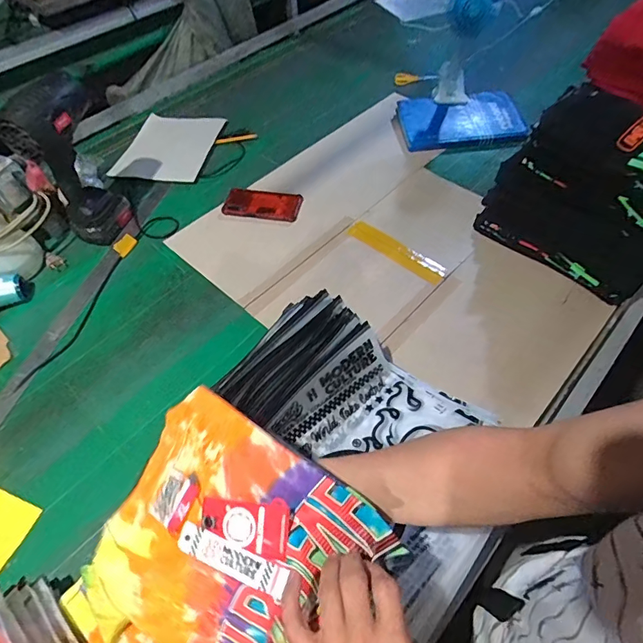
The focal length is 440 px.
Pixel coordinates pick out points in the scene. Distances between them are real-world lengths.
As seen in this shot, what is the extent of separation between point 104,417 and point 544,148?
0.81 m

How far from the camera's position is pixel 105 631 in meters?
0.47

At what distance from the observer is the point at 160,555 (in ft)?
1.44

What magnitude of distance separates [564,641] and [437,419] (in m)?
0.28

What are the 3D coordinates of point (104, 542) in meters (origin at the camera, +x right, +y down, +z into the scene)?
(-0.230, 0.233, 0.467)

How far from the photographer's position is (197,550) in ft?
1.40

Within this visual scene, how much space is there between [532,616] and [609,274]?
22.67 inches

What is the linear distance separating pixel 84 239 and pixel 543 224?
884 millimetres

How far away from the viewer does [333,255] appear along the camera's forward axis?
0.85 meters

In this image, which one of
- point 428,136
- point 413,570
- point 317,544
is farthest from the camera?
point 428,136

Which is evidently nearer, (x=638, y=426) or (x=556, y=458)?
(x=638, y=426)

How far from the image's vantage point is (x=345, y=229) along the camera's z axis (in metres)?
0.91

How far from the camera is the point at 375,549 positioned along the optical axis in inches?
14.95

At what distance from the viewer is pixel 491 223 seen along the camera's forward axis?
33.33 inches

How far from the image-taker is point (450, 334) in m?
0.75

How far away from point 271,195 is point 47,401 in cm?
56.7

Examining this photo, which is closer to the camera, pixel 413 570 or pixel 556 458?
pixel 556 458

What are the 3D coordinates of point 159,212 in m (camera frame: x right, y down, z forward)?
(-0.349, -0.235, 0.952)

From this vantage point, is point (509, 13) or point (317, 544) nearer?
point (317, 544)

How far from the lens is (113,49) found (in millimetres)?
1578

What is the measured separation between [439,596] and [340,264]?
0.55 meters

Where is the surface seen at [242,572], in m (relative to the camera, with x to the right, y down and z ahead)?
(-0.074, 0.235, 0.413)

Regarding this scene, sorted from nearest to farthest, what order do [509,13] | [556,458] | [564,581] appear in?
[556,458] < [564,581] < [509,13]
